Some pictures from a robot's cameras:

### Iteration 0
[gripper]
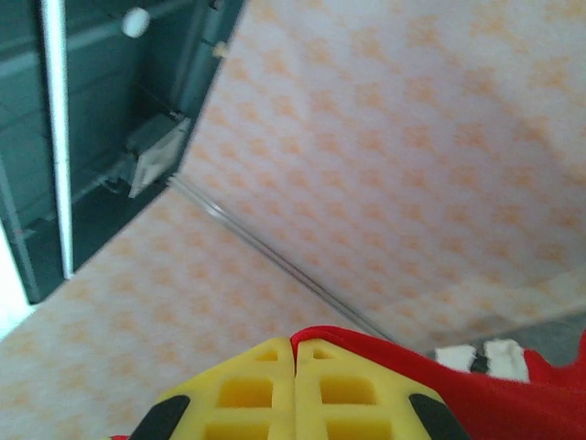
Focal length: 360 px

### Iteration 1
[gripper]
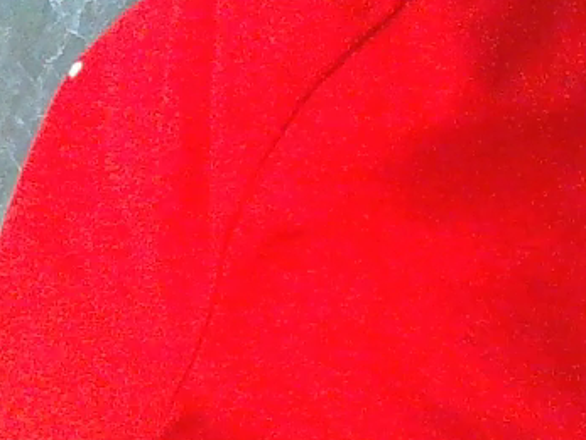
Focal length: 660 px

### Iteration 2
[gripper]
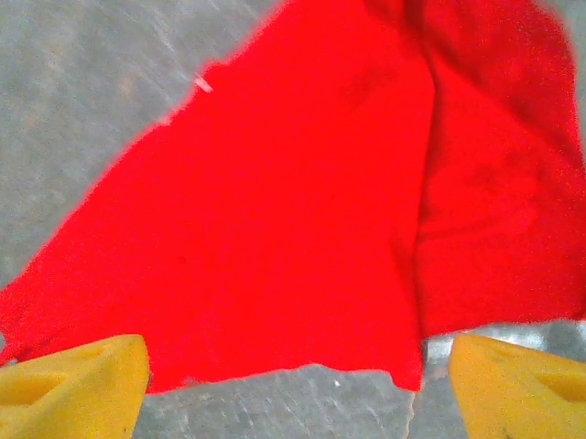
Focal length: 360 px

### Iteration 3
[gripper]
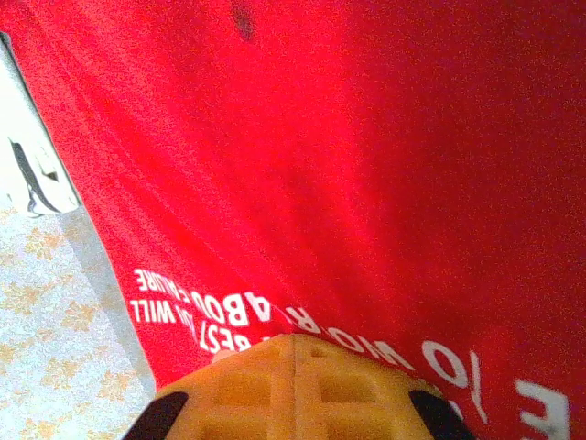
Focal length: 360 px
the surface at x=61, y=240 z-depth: 636 mm
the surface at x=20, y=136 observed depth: 308 mm
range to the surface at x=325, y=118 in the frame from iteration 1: 117 mm
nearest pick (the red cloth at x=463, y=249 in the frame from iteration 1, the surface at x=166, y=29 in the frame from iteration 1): the red cloth at x=463, y=249 in the frame from iteration 1
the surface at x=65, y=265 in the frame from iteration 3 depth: 633 mm
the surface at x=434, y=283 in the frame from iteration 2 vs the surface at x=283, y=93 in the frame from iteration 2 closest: the surface at x=434, y=283 in the frame from iteration 2
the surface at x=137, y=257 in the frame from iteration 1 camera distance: 188 mm
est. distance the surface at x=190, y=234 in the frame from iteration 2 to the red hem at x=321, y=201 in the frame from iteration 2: 113 mm
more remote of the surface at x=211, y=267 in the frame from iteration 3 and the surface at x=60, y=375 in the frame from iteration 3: the surface at x=60, y=375 in the frame from iteration 3
